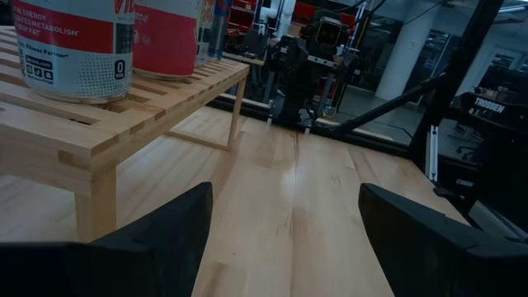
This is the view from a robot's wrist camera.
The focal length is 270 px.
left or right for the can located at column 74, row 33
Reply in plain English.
Measured against the claw, the can located at column 74, row 33 lies left.
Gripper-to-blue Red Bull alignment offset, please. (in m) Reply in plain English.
Getting the TCP in line with the blue Red Bull takes 0.085m to the left and 0.063m up.
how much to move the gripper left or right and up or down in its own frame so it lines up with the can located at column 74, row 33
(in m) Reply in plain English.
The sideways and vertical offset from the gripper's axis to the can located at column 74, row 33 is 0.110m to the left and 0.066m up.
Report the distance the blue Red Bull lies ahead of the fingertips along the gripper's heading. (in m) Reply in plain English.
Measured along the approach axis, the fingertips are short of the blue Red Bull by 0.340m.
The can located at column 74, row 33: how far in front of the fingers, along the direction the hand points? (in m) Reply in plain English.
Ignoring sideways offset, the can located at column 74, row 33 is ahead of the fingertips along the gripper's axis by 0.054m.
